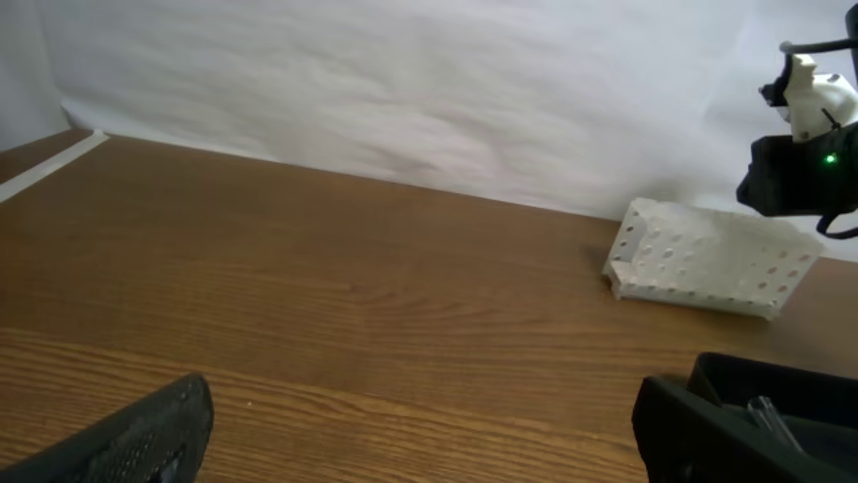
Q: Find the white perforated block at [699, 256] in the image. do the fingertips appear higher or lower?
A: lower
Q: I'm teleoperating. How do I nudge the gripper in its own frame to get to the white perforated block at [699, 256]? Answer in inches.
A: right 10.4 inches, down 5.4 inches, forward 13.2 inches
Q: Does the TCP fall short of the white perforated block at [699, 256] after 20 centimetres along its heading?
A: yes
